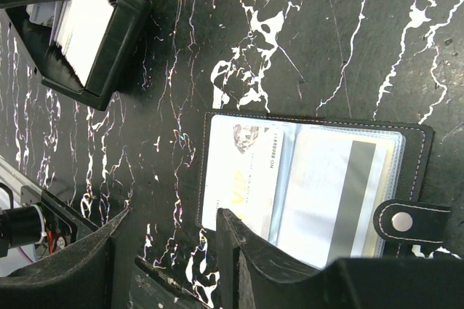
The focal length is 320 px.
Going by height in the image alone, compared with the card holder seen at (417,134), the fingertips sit lower.
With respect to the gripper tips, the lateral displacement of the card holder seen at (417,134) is 13.3 centimeters right.
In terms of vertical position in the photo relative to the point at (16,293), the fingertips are further up.
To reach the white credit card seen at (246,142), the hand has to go right.
